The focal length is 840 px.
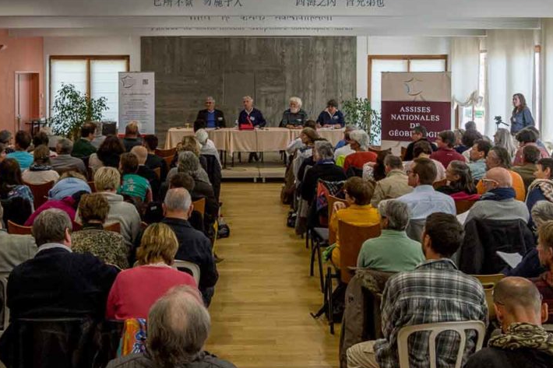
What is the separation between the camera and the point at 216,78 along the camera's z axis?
19438 mm

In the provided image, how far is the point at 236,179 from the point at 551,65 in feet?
18.8

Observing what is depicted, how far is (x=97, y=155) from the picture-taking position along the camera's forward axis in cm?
853

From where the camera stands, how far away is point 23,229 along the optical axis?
5.23 metres

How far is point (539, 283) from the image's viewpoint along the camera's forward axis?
11.6 feet

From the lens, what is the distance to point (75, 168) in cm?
802

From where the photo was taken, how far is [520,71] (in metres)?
15.7

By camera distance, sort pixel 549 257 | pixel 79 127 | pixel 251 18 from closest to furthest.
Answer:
pixel 549 257
pixel 251 18
pixel 79 127

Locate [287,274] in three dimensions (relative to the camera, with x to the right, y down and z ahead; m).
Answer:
(0.11, 0.86, 7.94)

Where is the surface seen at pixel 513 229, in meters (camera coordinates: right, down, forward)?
(1.46, 0.28, 5.13)

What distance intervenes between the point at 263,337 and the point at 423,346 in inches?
101

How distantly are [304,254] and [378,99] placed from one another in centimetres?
1222

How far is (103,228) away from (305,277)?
3.14 m

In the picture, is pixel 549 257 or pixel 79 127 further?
pixel 79 127

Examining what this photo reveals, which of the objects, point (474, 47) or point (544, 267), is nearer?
point (544, 267)

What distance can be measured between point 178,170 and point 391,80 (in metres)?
5.47

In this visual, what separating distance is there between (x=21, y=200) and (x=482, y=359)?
425cm

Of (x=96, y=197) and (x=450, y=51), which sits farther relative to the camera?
(x=450, y=51)

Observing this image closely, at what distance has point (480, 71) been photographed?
61.3 feet

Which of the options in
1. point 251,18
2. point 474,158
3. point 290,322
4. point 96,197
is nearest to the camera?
point 96,197

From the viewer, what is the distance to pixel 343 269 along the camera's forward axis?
18.3 feet

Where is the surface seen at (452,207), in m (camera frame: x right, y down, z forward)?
(1.26, 0.17, 5.96)

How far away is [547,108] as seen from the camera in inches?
553
